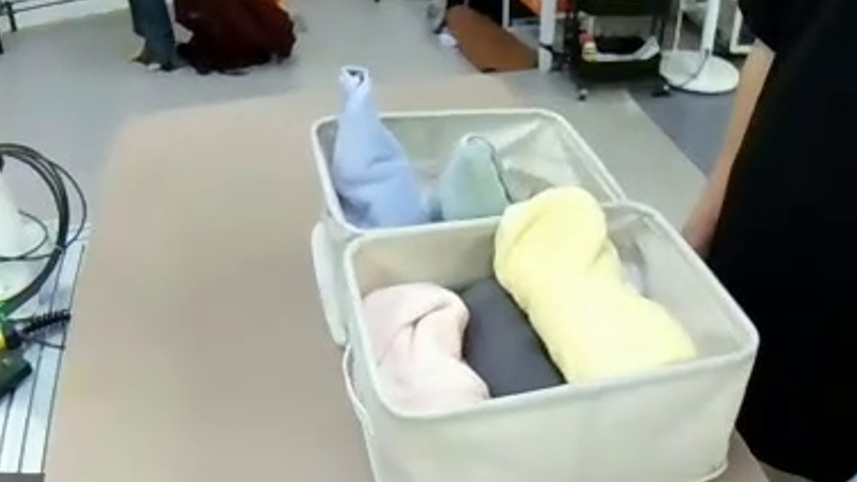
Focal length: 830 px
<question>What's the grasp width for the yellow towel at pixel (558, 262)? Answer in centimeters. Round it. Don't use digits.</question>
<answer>eight centimetres</answer>
